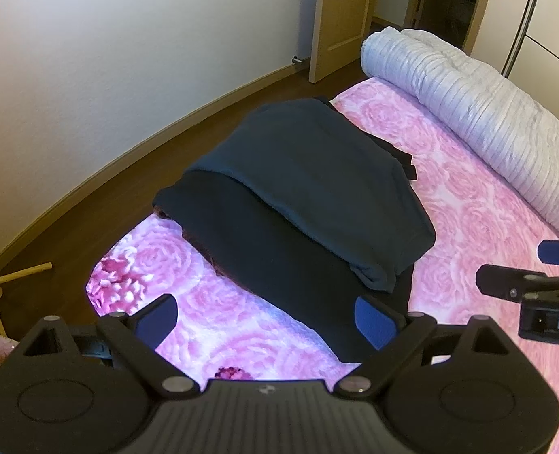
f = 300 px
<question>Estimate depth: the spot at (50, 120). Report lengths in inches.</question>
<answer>30.5 in.</answer>
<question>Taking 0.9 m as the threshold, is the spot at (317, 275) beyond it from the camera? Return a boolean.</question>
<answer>false</answer>
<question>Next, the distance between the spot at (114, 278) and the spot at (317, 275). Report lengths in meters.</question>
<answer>Estimated: 0.291 m.</answer>
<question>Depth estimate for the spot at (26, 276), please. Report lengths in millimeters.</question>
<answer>It's roughly 888 mm from the lens.</answer>
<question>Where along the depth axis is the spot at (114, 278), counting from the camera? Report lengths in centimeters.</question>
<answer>The depth is 38.6 cm.</answer>
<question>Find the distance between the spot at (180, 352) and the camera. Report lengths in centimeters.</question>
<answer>The spot at (180, 352) sits about 34.7 cm away.</answer>
